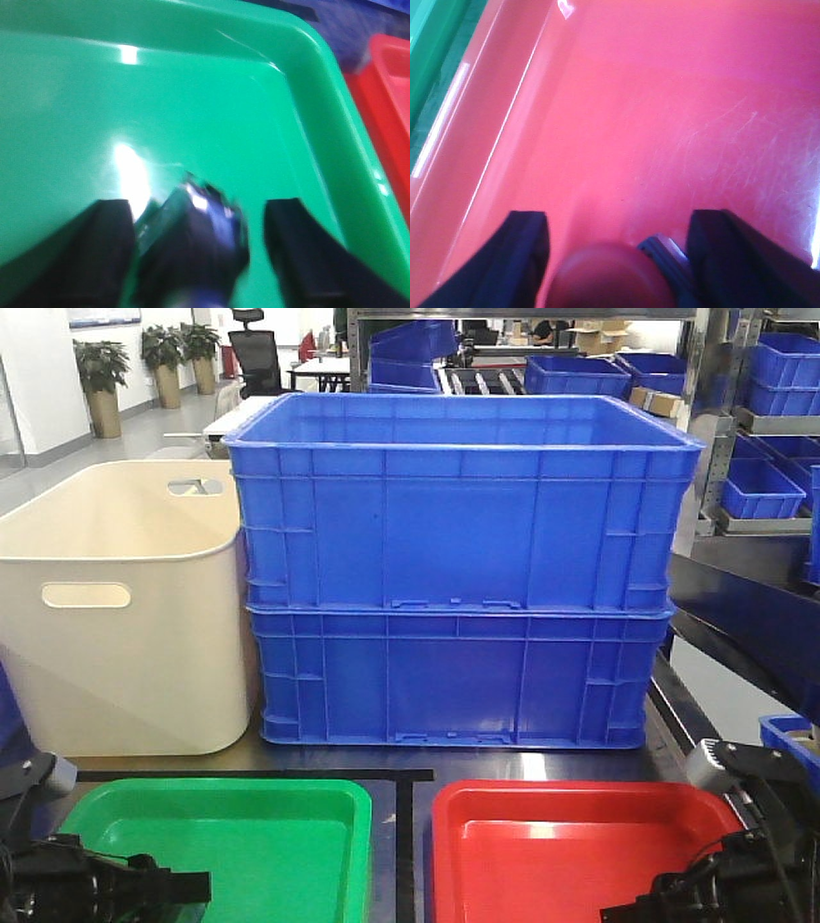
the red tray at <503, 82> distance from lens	21 centimetres
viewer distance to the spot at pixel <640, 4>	20 centimetres
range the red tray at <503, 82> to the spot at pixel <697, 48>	12 centimetres
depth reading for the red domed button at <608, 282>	9 centimetres
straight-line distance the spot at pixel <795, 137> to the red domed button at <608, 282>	11 centimetres
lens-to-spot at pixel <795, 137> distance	15 centimetres
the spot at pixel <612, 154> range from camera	18 centimetres
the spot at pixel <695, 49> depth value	18 centimetres
